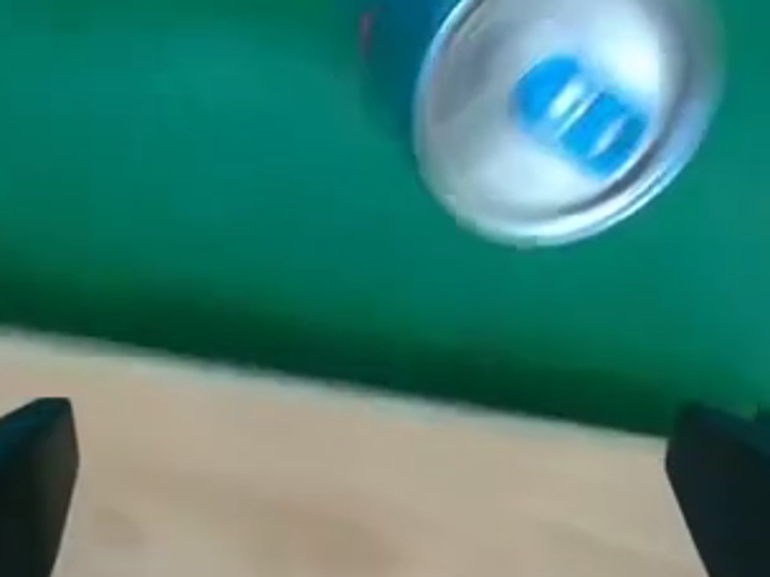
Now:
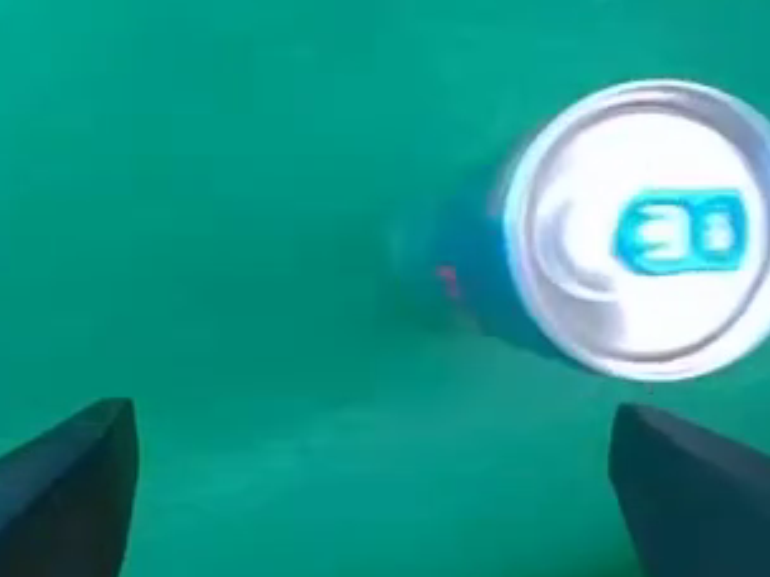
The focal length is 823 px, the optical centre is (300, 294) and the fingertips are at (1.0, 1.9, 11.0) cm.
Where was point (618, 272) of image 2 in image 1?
[503, 116]
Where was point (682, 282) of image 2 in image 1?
[542, 158]
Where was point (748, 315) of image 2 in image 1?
[567, 219]
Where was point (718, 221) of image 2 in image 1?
[610, 129]
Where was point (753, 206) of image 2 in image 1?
[646, 137]
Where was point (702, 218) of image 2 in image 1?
[600, 118]
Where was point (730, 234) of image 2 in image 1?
[609, 144]
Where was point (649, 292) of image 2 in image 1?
[512, 149]
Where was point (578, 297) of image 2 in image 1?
[460, 115]
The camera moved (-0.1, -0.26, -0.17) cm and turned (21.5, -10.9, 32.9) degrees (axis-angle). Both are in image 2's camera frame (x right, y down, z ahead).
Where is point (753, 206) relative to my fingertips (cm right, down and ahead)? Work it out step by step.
In image 1: (646, 137)
Lens distortion: small
With the camera's turn undone = (646, 137) rotated by (-21.5, 10.9, -32.9) degrees = (754, 215)
Shift in y = 215 - 206 = 9 px, too small to triangulate
Depth: about 14.5 cm
Right of the camera = (x - centre x) * depth / focal length = (753 - 300) * 14.5 / 823 = 8.0 cm
Down from the camera = (y - centre y) * depth / focal length = (206 - 294) * 14.5 / 823 = -1.6 cm
From the fingertips = (right, down, depth) - fingertips = (8.0, -1.6, 14.5) - (1.0, 1.9, 11.0) = (7.0, -3.5, 3.5) cm
If I closed now, would that point be between the fingertips? no
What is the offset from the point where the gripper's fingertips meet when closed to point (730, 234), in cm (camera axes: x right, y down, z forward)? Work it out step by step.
In image 1: (609, 144)
Lens distortion: small
With the camera's turn undone = (609, 144) rotated by (-21.5, 10.9, -32.9) degrees = (726, 243)
Shift in y = 243 - 234 = 9 px, too small to triangulate
Depth: about 14.3 cm
Right of the camera = (x - centre x) * depth / focal length = (730 - 300) * 14.3 / 823 = 7.5 cm
Down from the camera = (y - centre y) * depth / focal length = (234 - 294) * 14.3 / 823 = -1.0 cm
From the fingertips = (right, down, depth) - fingertips = (7.5, -1.0, 14.3) - (1.0, 1.9, 11.0) = (6.5, -2.9, 3.3) cm
If I closed now, would that point be between the fingertips? no
